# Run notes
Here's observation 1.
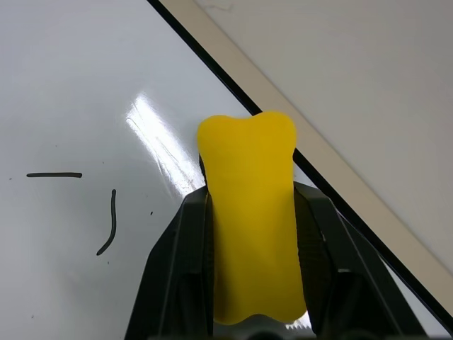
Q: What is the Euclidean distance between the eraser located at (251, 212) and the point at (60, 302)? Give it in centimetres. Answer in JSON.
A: {"value_cm": 7.9}
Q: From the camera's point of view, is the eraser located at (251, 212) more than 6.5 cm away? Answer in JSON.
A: {"value": true}
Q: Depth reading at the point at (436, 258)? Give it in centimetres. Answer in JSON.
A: {"value_cm": 10.7}
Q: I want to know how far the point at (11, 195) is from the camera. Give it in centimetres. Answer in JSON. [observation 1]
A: {"value_cm": 11.2}
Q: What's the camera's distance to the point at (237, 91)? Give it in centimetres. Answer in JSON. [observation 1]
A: {"value_cm": 12.3}
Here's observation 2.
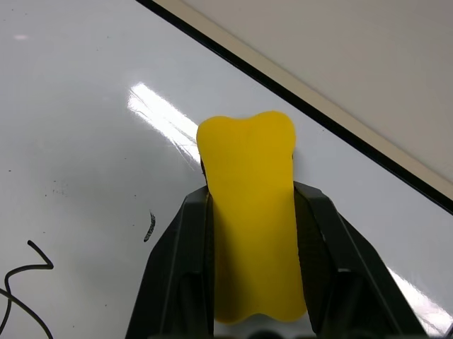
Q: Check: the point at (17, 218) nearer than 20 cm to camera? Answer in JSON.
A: {"value": true}
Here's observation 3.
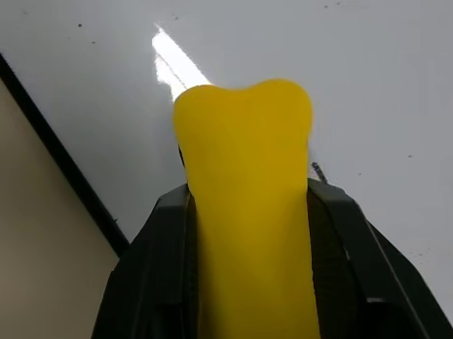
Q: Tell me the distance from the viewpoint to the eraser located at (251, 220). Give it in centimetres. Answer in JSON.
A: {"value_cm": 8.7}
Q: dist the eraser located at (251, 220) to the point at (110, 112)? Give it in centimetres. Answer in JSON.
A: {"value_cm": 5.4}
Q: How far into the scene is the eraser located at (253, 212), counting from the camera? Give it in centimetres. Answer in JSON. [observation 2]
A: {"value_cm": 8.9}
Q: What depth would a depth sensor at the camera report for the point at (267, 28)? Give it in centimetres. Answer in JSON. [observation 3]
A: {"value_cm": 11.8}
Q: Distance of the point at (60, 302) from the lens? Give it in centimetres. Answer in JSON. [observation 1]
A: {"value_cm": 10.2}
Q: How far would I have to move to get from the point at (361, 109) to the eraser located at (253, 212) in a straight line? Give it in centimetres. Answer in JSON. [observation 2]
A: {"value_cm": 7.5}
